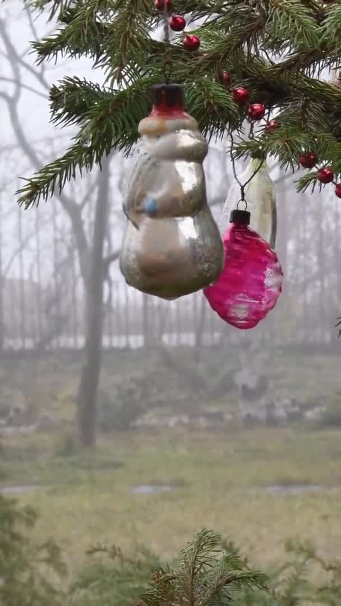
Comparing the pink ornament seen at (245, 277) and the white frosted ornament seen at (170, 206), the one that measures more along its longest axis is the white frosted ornament.
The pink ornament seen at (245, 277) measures 41 mm across.
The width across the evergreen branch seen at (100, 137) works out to 34 mm.
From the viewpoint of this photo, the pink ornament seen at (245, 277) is 589 mm away.
